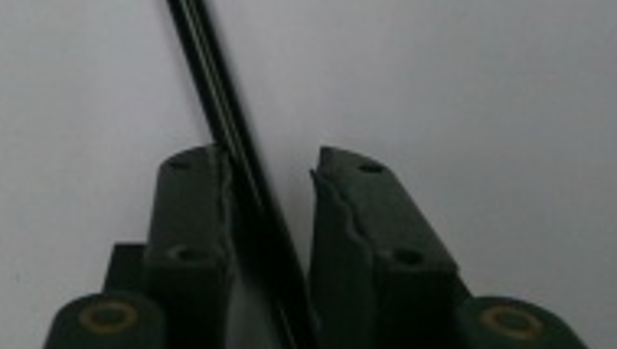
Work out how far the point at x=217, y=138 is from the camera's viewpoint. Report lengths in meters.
0.109
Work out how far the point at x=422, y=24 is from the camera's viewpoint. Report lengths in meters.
0.118
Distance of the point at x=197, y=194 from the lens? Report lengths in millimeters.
79
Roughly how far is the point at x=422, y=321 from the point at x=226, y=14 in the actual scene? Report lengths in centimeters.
6.3
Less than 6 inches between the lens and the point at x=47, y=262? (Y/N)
Y
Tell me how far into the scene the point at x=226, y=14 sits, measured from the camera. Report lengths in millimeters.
113
